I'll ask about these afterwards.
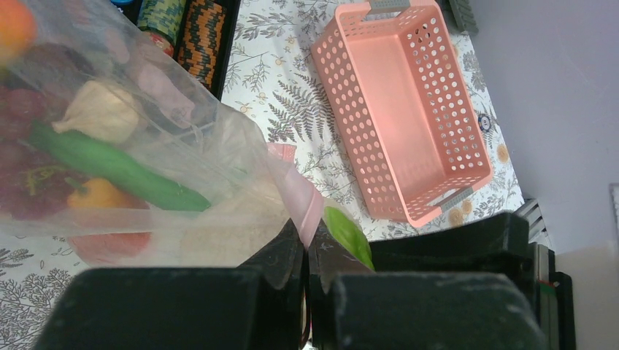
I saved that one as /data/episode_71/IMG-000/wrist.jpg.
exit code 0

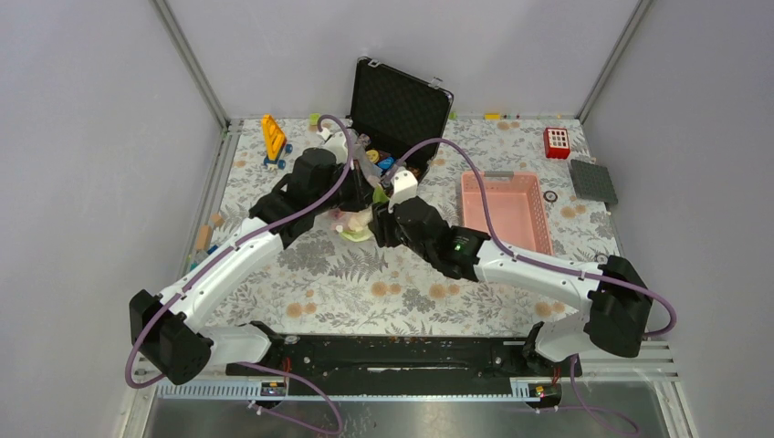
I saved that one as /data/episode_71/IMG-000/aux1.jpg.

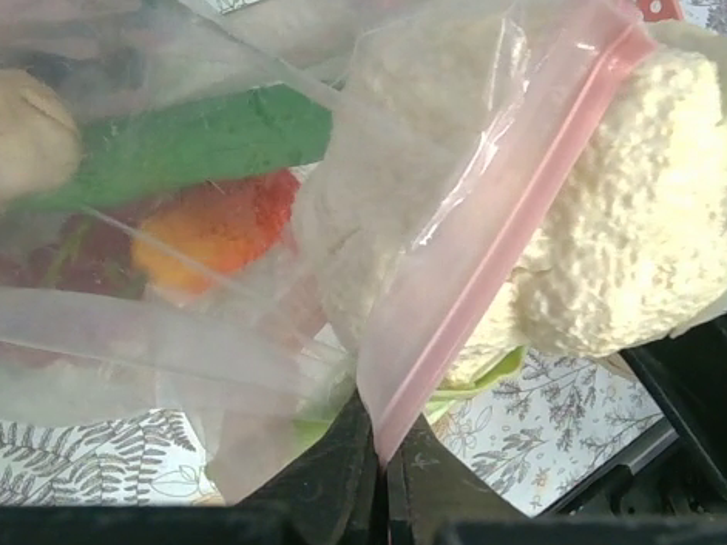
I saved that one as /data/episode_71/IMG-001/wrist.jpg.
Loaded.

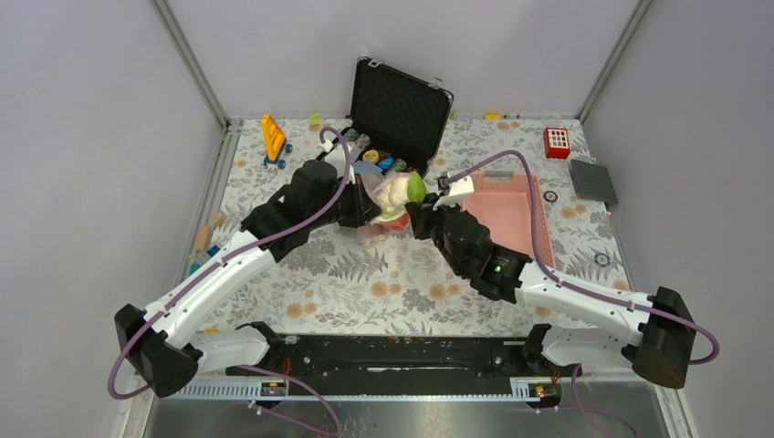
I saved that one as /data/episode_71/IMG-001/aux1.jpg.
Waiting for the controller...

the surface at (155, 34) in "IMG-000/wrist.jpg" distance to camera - 31.1 cm.
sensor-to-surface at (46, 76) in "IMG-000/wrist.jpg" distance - 28.3 cm.
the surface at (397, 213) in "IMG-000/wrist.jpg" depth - 40.9 cm.
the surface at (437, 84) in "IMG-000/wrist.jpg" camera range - 52.1 cm.
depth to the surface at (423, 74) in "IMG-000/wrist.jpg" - 53.7 cm.
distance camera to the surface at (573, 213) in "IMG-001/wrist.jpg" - 11.6 cm.
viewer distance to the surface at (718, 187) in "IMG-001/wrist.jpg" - 11.9 cm.
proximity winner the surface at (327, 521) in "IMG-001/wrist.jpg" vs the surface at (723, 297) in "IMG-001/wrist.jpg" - The surface at (327, 521) in "IMG-001/wrist.jpg".
